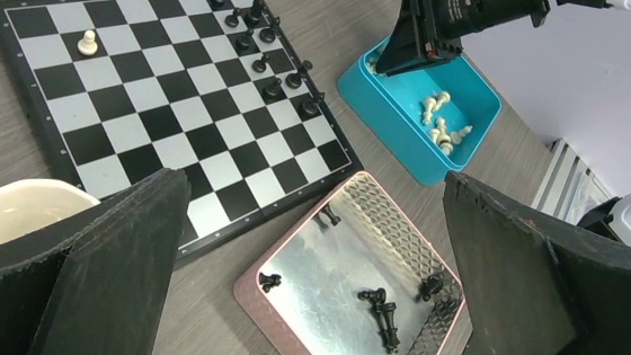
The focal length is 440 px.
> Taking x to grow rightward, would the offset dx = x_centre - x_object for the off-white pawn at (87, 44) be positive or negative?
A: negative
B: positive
B
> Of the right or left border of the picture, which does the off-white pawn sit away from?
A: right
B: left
A
